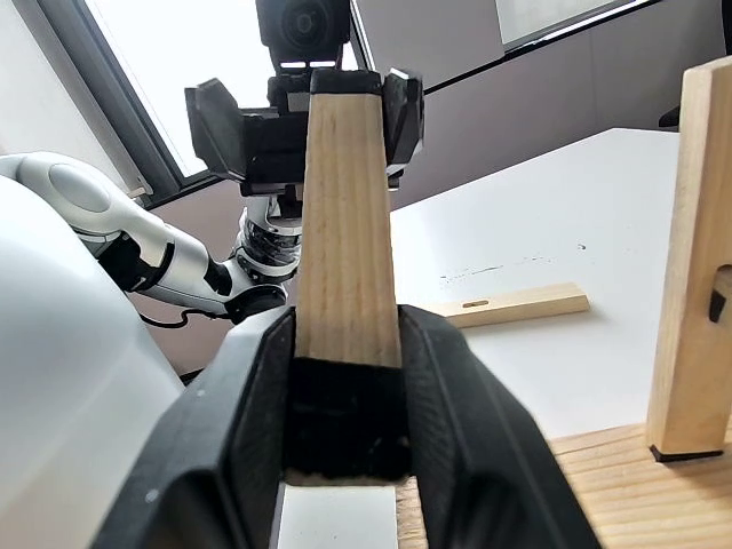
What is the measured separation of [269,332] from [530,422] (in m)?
0.06

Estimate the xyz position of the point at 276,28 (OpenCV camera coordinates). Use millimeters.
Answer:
(-50, -158, 206)

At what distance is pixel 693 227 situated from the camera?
0.16 metres

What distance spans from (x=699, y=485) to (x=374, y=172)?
0.799 ft

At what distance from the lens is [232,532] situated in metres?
0.06

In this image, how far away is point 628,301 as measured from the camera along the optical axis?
0.35 metres

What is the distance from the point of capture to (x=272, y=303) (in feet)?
1.40

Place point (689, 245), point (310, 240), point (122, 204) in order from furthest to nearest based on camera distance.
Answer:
point (122, 204)
point (689, 245)
point (310, 240)

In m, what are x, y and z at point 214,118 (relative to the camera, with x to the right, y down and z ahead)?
(-0.064, -0.077, 0.152)

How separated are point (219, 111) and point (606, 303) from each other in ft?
1.27

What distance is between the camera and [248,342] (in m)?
0.07

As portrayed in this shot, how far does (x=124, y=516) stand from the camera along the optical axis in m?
0.05

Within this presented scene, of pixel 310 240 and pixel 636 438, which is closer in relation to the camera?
pixel 310 240

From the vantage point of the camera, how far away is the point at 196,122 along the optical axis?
145mm

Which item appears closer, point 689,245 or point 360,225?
point 360,225

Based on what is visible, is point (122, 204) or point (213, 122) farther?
point (122, 204)

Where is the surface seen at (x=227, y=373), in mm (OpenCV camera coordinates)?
(-26, 15, 67)

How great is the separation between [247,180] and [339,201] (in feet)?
0.33

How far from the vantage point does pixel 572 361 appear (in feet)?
1.02

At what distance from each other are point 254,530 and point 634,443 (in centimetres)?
25.3

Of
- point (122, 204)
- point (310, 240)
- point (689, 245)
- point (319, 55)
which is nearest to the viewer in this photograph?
point (310, 240)

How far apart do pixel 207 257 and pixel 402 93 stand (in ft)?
1.05

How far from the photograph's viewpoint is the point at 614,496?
0.20m
